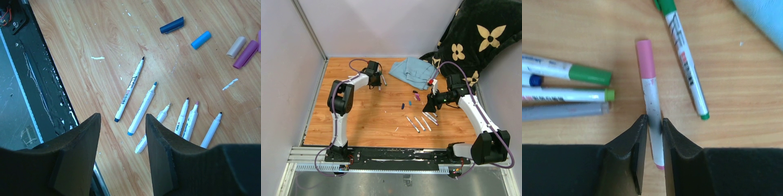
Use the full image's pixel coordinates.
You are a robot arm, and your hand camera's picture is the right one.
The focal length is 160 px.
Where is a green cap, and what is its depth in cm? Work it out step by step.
Position in the image: (589, 75)
Edges: (569, 70), (610, 78)
Span in pixels = √((610 − 569)² + (78 − 70)²) = 42 px
Real span ≈ 3.1 cm
Depth = focal length × real span ÷ span in pixels = 160 × 3.1 ÷ 42 = 11.8 cm
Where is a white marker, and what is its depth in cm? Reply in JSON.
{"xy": [566, 95], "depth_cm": 12.3}
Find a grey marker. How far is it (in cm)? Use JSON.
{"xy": [562, 111], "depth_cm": 12.7}
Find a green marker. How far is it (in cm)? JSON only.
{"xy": [687, 69], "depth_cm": 13.7}
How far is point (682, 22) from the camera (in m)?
0.135
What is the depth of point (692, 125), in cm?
16.4
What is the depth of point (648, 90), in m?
0.132
